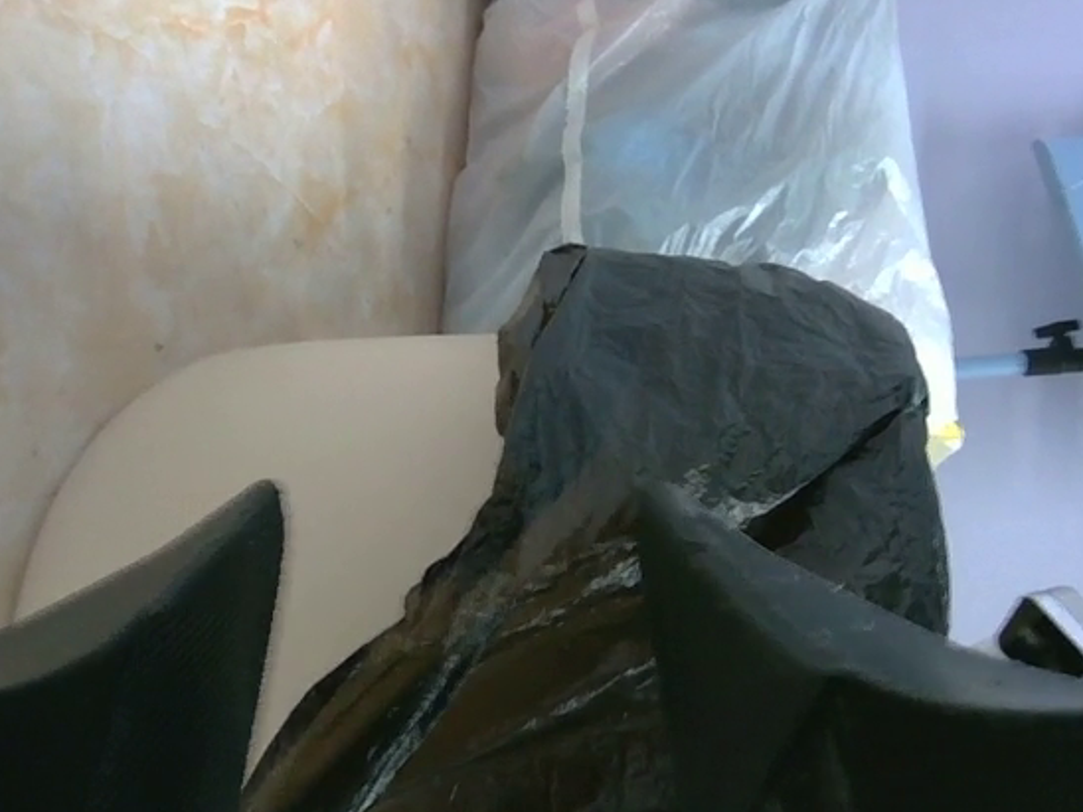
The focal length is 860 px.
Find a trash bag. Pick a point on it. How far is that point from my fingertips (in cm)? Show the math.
Where the fingertips would meet: at (460, 502), depth ≈ 14.9 cm
Trash bag: at (694, 123), depth ≈ 43.4 cm
Ahead = object depth − fingertip depth = 43.4 − 14.9 = 28.5 cm
Right of the fingertips ≈ 11.9 cm
Down from the fingertips ≈ -15.6 cm
Straight-line distance = √(ahead² + right² + down²) = √(28.5² + 11.9² + (-15.6)²) = 34.6 cm
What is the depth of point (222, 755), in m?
0.110
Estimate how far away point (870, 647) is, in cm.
8.0
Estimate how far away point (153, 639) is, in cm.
8.6
